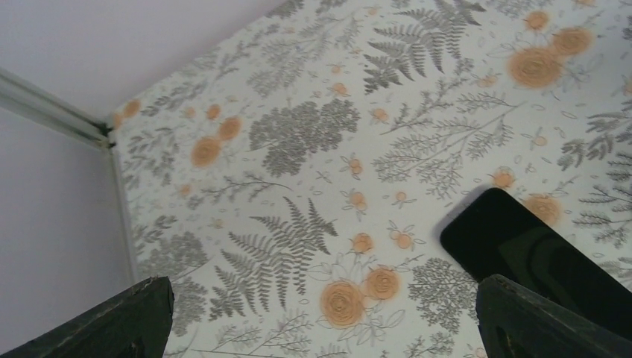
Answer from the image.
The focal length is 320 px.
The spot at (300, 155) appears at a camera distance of 353 mm.
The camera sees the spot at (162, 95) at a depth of 449 mm.
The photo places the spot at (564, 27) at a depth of 313 mm.
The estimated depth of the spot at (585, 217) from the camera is 258 mm.
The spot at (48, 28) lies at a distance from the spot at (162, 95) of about 134 mm.
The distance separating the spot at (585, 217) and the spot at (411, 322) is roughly 164 mm.
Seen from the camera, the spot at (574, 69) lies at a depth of 297 mm.
